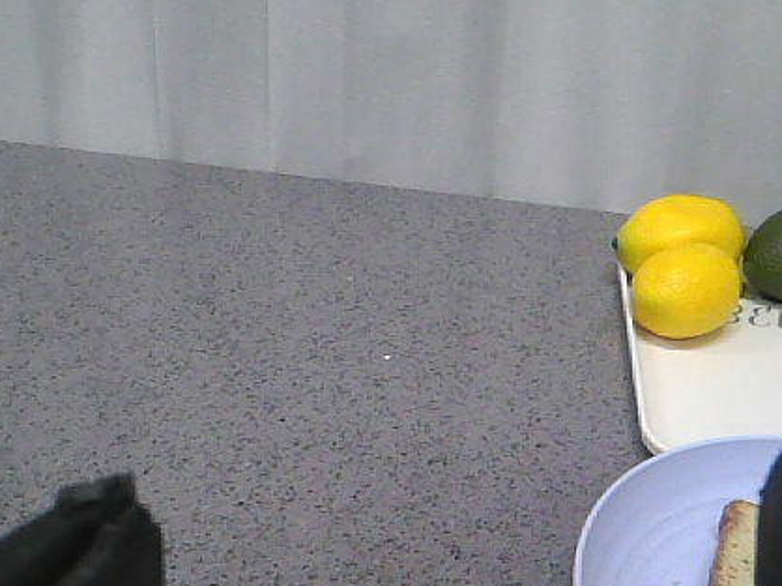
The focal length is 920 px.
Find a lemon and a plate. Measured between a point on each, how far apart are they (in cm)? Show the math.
Lemon: pixel (687, 287), depth ~ 53.6 cm
Plate: pixel (650, 538), depth ~ 38.5 cm
Difference across the image ~ 12.5 cm
Depth difference = 53.6 - 38.5 = 15.1 cm
Straight-line distance = sqrt(difference across the image**2 + depth difference**2) = sqrt(12.5**2 + 15.1**2) = 19.6 cm
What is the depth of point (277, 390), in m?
0.481
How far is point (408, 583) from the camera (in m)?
0.367
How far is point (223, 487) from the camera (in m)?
0.408
